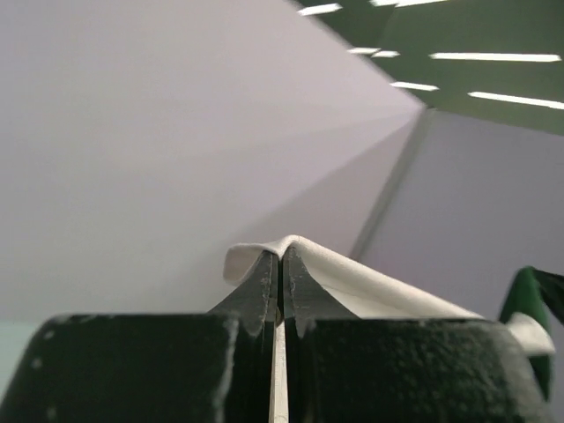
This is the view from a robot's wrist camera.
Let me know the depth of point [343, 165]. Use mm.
That's 1032 millimeters.
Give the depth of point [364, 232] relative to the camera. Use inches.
The depth is 47.3 inches.
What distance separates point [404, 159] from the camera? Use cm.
I'd estimate 115.4 centimeters.
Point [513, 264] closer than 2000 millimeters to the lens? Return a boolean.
true
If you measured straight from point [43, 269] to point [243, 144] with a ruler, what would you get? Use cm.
Around 54.3 centimeters.
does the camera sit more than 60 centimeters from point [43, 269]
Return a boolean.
true
